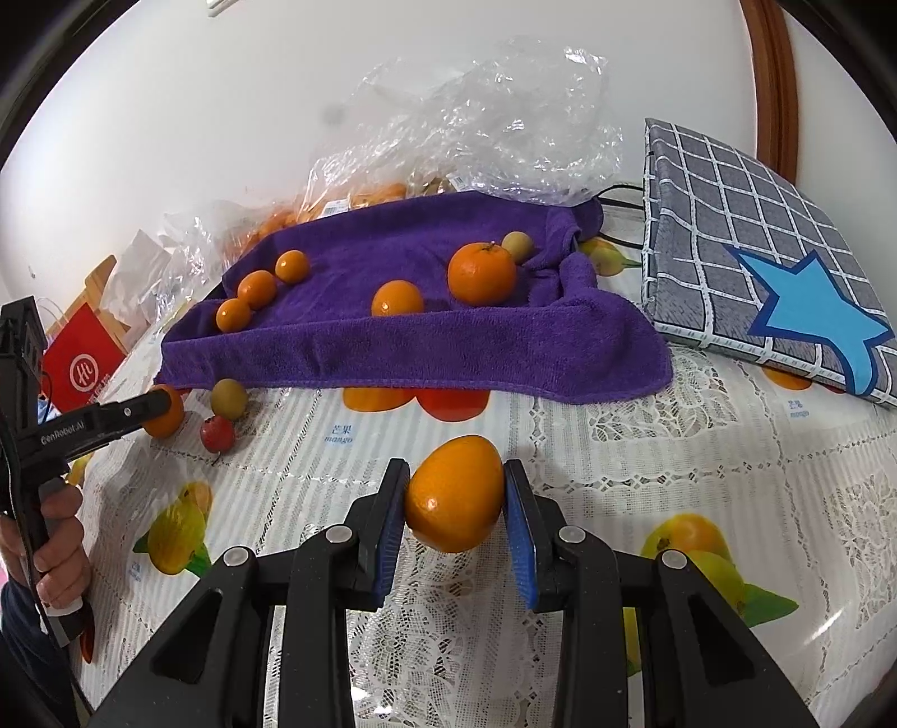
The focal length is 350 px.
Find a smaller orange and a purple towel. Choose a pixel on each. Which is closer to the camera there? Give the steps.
Smaller orange: pixel (397, 297), depth: about 19.0 cm
Purple towel: pixel (565, 340), depth: about 14.4 cm
Compare the depths: 14.4 < 19.0
Answer: purple towel
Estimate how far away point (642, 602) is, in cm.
6.1
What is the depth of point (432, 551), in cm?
12.0
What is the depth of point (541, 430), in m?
0.150
